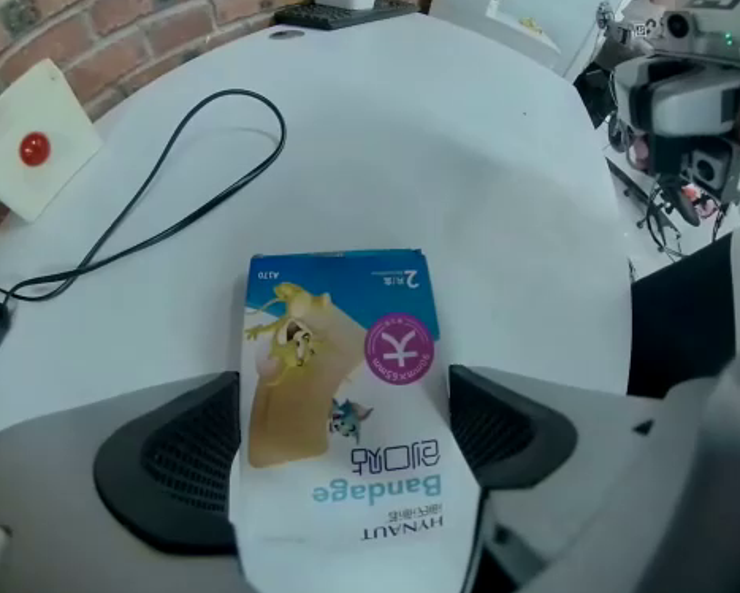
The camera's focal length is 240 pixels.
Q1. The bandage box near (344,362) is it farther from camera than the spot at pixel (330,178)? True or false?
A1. False

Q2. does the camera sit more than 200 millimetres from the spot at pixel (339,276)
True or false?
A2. False

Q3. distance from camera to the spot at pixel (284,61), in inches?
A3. Estimated at 7.7 inches.

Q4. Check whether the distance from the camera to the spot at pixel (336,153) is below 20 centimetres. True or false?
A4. True

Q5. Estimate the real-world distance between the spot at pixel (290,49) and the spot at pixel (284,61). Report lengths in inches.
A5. About 1.8 inches.

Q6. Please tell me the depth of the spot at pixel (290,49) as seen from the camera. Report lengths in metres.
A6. 0.209 metres or so.

